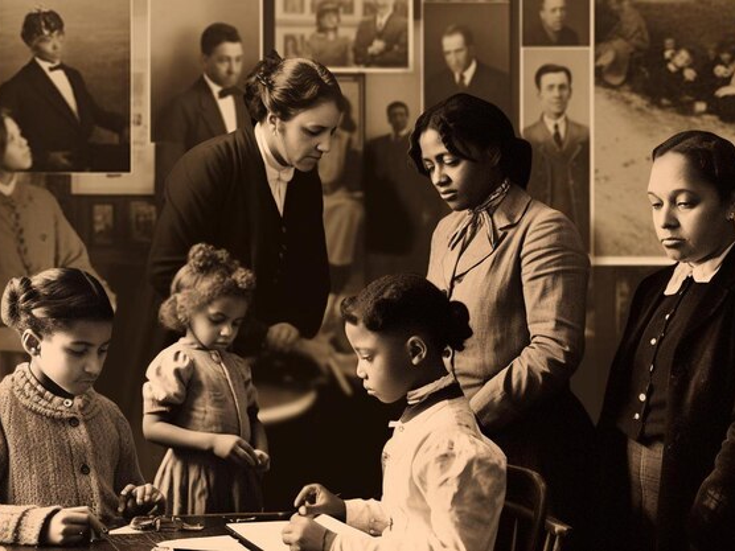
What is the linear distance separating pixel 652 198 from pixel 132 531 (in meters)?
1.30

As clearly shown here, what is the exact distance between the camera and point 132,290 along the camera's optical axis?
4.00 meters

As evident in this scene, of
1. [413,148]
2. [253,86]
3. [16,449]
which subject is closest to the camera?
[16,449]

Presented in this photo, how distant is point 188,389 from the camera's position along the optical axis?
136 inches

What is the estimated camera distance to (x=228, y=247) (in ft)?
13.1

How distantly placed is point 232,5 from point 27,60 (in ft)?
2.27

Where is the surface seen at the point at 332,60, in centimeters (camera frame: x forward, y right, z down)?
(412, -12, -72)

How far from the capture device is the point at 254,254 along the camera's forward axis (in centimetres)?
402

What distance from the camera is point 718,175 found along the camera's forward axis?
8.64ft

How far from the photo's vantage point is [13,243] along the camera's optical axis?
3.97m

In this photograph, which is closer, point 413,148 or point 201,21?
point 413,148

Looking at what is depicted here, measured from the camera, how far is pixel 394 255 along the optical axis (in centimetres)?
415

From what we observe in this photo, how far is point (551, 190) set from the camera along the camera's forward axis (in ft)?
13.8

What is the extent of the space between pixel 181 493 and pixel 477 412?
1007 mm

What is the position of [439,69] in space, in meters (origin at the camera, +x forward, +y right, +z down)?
(4.17, 0.24, -0.70)

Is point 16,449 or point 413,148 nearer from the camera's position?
point 16,449

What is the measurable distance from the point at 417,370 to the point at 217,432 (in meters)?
1.38

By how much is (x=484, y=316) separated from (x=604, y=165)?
1431 mm

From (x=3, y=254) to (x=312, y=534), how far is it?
2281 mm

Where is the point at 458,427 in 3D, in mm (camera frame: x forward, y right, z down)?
(2092, 154, 258)

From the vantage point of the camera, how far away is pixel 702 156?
2639mm

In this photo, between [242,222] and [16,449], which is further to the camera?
[242,222]

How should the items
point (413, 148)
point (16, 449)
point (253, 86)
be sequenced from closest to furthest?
1. point (16, 449)
2. point (413, 148)
3. point (253, 86)
